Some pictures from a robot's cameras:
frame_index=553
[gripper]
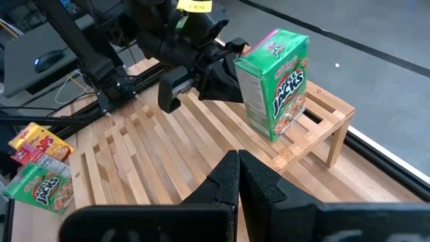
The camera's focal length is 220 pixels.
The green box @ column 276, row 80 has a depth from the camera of 227 mm.
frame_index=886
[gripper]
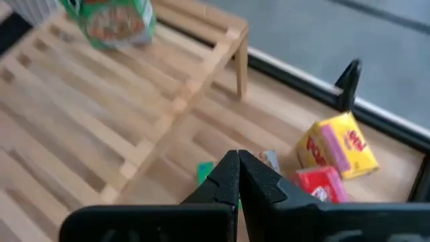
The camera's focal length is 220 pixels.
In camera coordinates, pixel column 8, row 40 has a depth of 533 mm.
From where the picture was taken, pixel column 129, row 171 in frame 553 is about 330 mm away.
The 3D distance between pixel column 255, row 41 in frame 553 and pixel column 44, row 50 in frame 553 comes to 1819 mm.
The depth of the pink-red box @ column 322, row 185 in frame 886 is 228 mm.
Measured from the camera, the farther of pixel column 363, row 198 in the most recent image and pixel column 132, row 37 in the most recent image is pixel column 363, row 198 in the most recent image.
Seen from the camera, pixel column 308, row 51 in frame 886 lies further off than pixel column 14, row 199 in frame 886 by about 1226 mm.
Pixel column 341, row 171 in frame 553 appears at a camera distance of 415 mm.
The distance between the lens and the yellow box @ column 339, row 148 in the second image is 238 mm.
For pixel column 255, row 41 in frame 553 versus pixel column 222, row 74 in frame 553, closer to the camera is pixel column 222, row 74 in frame 553.
